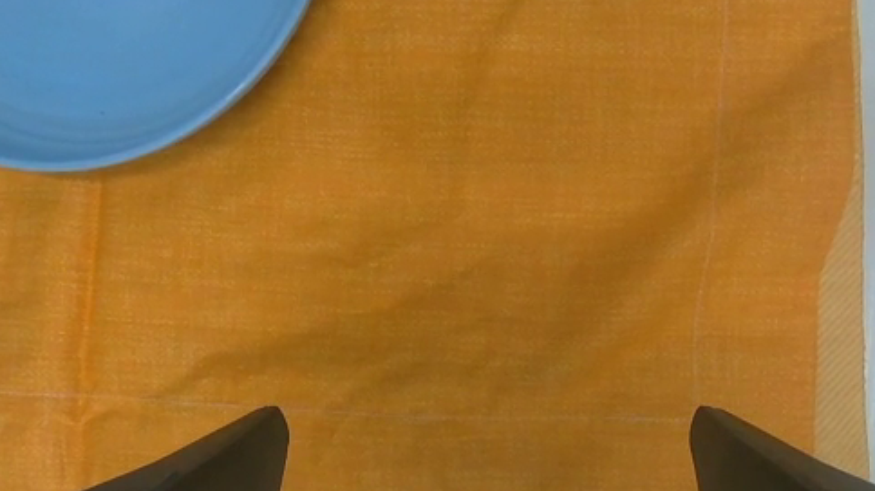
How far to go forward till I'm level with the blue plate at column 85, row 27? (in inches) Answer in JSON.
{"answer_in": 7}

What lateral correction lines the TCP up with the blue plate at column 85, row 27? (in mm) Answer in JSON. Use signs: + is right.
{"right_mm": -153}

